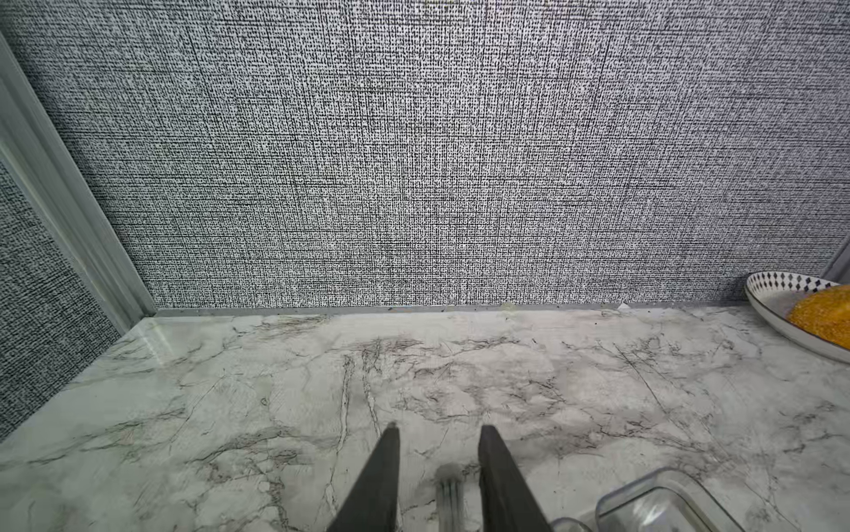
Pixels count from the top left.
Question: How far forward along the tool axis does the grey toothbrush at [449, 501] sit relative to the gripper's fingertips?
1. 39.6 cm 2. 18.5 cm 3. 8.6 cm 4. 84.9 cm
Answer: 3.

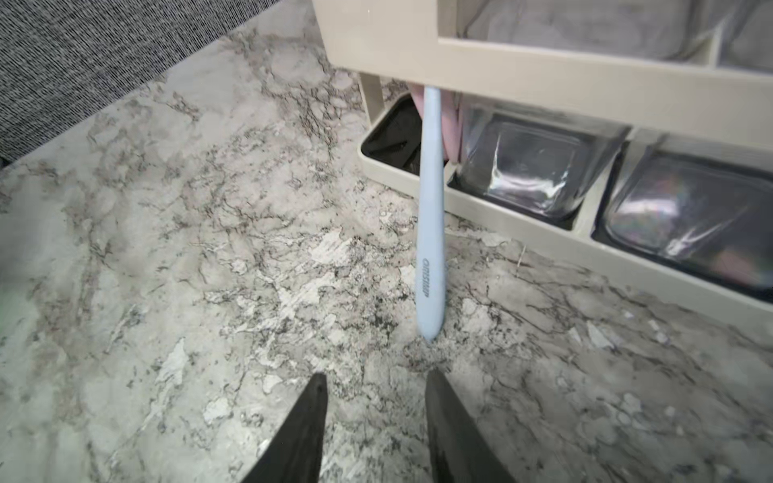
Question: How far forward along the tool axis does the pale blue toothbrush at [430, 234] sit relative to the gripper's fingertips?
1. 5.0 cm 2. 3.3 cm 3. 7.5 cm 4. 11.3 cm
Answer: 1.

